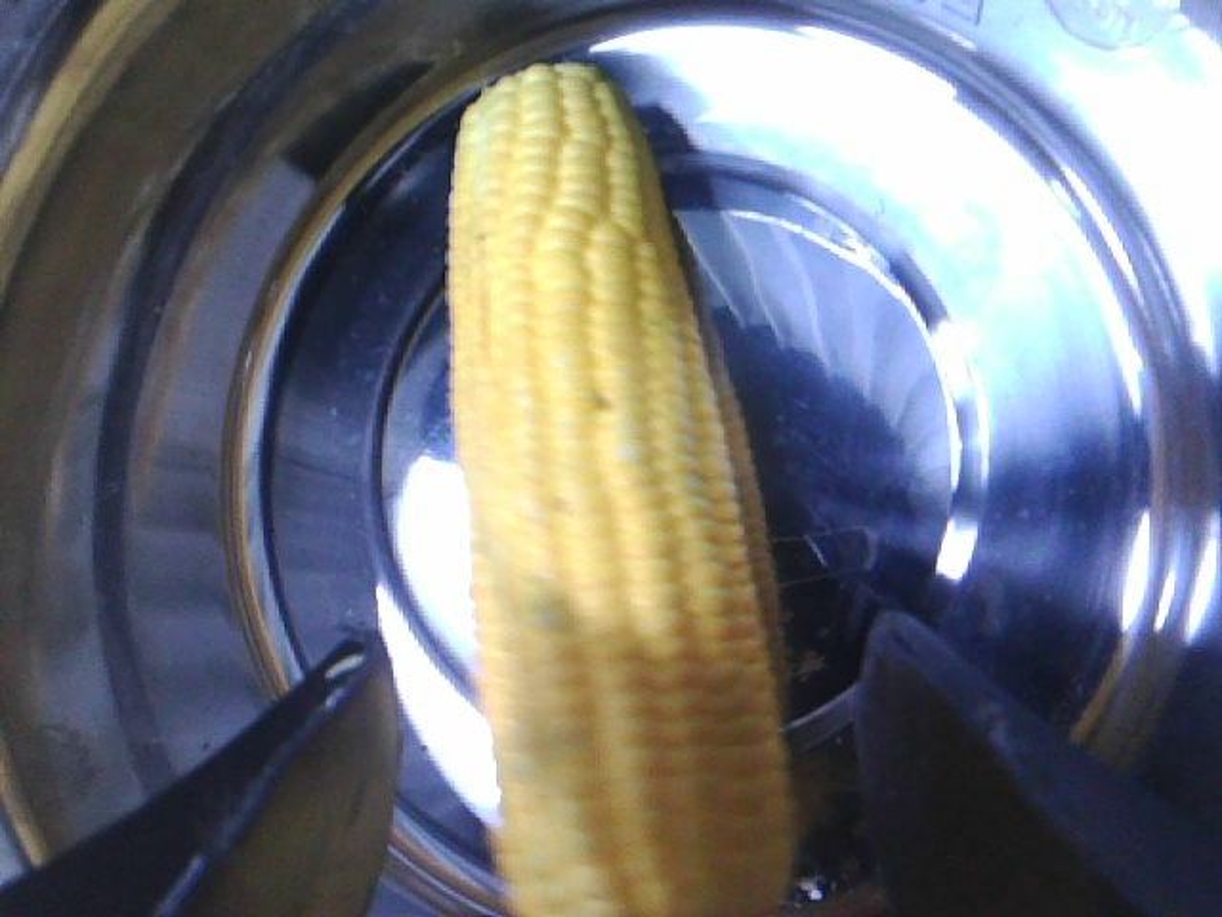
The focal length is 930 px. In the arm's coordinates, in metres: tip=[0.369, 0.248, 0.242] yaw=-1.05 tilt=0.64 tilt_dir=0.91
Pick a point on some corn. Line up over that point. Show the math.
Corn: pixel (625, 591)
Where the gripper would land: (664, 684)
Offset right in the picture ≈ -0.005 m
Offset up in the picture ≈ 0.013 m
Picture right, in the arm's axes = (cos(yaw), sin(yaw)) = (cos(-1.05), sin(-1.05)) = (0.498, -0.867)
Picture up, in the arm's axes = (-sin(yaw), cos(yaw)) = (0.867, 0.498)
Move = offset right × picture right + offset up × picture up = -0.005 × (0.498, -0.867) + 0.013 × (0.867, 0.498) = (0.009, 0.011) m
Goal = tip + move = (0.369, 0.248) + (0.009, 0.011) = (0.378, 0.259) m
Length of the move = √(0.009² + 0.011²) = 0.014 m
Already lined up (within 0.02 m)? 0.014 < 0.02, so yes
